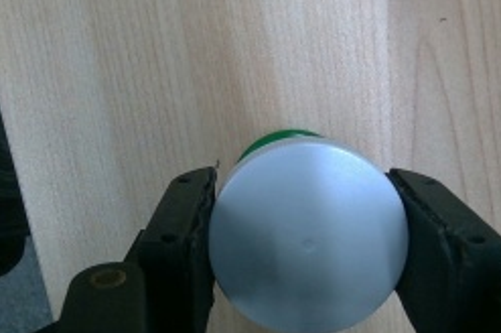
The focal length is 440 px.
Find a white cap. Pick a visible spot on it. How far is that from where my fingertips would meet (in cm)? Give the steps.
Where the fingertips would meet: at (297, 208), depth ≈ 11.2 cm
White cap: at (309, 220), depth ≈ 7.9 cm
Forward = object depth - fingertip depth = 7.9 - 11.2 = -3.3 cm
Right of the fingertips ≈ -0.1 cm
Down from the fingertips ≈ 0.0 cm
Total distance = √(forward² + right² + down²) = √((-3.3)² + (-0.1)² + 0.0²) = 3.3 cm
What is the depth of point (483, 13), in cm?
13.1
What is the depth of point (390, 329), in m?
0.15
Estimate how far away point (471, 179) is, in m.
0.14
